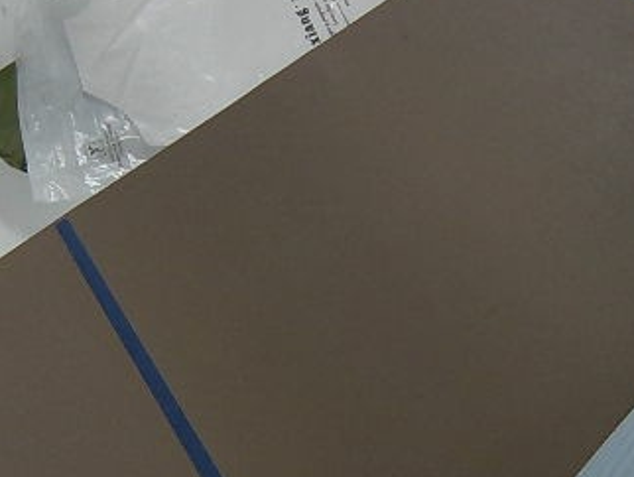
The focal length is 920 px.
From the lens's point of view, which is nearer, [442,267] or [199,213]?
[442,267]

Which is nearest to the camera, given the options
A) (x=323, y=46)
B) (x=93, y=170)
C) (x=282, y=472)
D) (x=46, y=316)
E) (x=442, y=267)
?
(x=282, y=472)

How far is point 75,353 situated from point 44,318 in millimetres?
38

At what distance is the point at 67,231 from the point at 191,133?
10.7cm

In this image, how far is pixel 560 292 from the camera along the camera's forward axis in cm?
51.0

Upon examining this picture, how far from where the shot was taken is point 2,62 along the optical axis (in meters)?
0.907

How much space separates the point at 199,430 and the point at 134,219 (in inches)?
6.50

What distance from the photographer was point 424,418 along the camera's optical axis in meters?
0.491

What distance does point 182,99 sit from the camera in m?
0.794

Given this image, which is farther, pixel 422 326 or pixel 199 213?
pixel 199 213

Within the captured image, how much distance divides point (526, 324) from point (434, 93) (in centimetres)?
18.3

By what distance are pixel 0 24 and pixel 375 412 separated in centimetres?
62.9

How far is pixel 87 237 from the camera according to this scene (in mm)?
624

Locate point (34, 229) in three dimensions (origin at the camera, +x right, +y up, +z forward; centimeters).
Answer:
(-23.5, 0.6, 78.5)

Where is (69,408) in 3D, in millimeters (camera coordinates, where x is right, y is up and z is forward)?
(-148, -103, 555)

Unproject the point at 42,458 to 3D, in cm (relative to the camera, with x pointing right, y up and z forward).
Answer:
(-16.2, -13.0, 54.2)

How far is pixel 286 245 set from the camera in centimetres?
57.8

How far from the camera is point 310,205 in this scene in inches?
23.20

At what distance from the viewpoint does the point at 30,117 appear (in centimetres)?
78.0

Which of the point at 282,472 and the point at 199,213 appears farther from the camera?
the point at 199,213

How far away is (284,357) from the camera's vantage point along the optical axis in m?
0.535

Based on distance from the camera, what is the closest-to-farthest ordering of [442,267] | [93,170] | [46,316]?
[442,267]
[46,316]
[93,170]

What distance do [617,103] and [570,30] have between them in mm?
70
